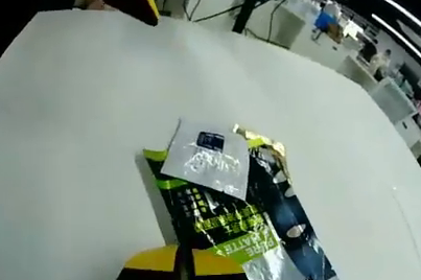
line length the small silver sachet at x=204, y=162 to the green packet at x=218, y=216 - 4.3cm
the small silver sachet at x=204, y=162 grip opening - 6.4cm
